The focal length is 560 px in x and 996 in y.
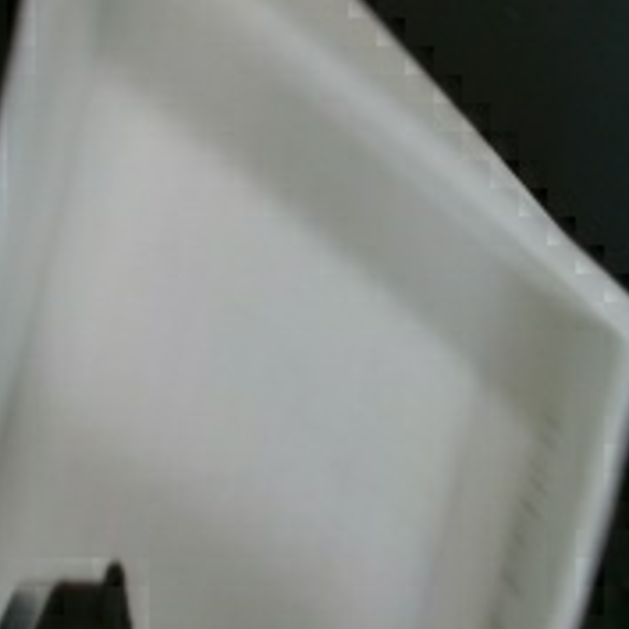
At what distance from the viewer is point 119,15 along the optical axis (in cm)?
18.8

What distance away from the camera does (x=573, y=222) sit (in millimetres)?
224

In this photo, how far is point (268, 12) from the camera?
0.620ft

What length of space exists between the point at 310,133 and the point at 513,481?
0.10 m

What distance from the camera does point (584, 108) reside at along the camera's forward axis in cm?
22.3

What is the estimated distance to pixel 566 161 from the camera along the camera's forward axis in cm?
22.3

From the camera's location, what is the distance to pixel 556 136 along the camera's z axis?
0.731 feet

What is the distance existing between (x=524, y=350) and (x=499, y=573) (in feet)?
0.15

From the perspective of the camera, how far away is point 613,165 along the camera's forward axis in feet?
0.74

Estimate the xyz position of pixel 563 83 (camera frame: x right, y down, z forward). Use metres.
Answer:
(0.099, -0.052, 0.222)

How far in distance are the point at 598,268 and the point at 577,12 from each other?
58 millimetres

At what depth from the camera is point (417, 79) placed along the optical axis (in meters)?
0.20

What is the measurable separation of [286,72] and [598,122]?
0.13 meters

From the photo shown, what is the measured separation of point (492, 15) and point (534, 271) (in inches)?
2.46

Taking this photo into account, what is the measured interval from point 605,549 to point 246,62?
0.18m

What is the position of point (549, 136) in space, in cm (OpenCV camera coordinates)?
(9.3, -4.0, 22.3)

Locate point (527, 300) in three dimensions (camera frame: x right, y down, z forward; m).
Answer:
(0.075, -0.003, 0.196)

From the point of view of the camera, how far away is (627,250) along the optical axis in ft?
0.74
